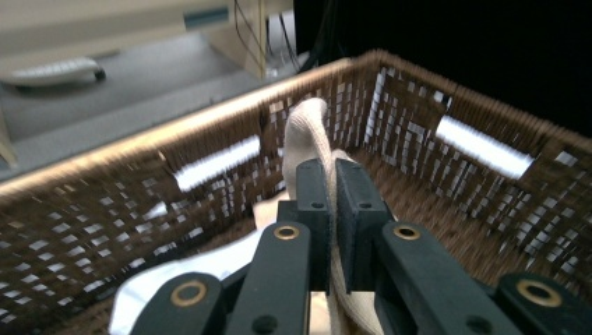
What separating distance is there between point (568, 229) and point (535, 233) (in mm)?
24

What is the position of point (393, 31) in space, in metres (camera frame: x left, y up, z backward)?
(-0.420, 0.593, -1.313)

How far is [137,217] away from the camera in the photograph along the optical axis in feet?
0.711

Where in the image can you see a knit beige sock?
[307, 133]

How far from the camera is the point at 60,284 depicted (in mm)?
206

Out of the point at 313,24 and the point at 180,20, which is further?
the point at 313,24

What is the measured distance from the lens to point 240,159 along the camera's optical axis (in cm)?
25.7

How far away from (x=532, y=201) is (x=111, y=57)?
7.044 ft

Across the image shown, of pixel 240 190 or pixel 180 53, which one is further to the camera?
pixel 180 53

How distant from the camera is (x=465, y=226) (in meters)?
0.293

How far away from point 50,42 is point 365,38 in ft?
4.135

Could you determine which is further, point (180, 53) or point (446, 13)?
point (180, 53)

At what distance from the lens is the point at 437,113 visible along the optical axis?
279 millimetres

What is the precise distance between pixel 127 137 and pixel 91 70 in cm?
59.1

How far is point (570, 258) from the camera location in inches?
9.59

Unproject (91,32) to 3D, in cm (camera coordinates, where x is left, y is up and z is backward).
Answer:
(75.4, 49.6, -110.5)

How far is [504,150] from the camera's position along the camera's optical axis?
0.248 metres

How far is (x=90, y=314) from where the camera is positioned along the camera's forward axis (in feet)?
0.730
